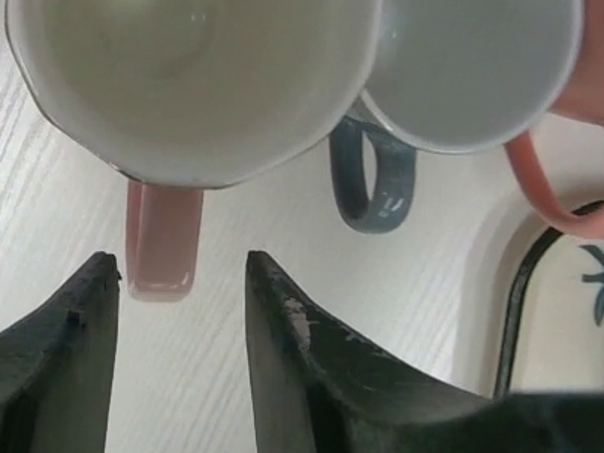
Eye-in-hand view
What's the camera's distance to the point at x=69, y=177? 0.237 metres
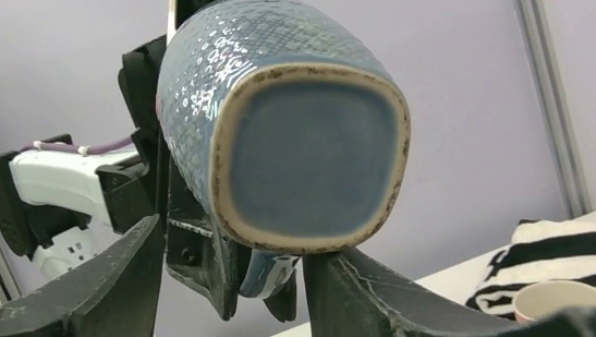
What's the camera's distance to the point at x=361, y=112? 0.097 metres
